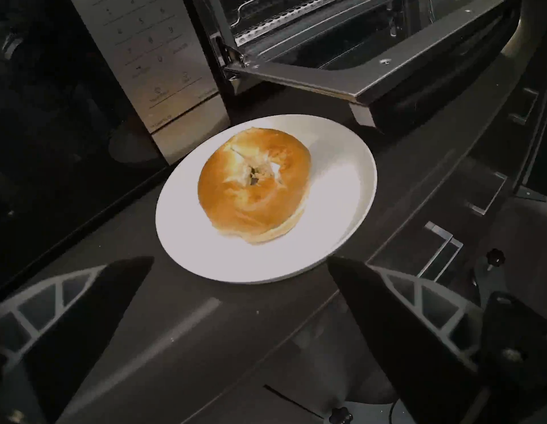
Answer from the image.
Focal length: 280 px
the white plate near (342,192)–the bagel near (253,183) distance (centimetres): 6.9
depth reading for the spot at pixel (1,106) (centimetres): 15.5
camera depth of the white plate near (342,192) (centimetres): 21.6
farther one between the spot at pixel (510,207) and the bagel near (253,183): spot at pixel (510,207)
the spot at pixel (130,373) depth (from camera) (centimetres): 16.7
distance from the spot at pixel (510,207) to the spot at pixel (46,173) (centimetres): 140.0
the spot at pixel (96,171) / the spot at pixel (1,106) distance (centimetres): 9.6
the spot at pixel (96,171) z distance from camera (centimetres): 23.2
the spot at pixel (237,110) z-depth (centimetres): 34.3
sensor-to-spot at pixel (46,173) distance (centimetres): 20.3
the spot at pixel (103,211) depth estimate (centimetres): 25.5
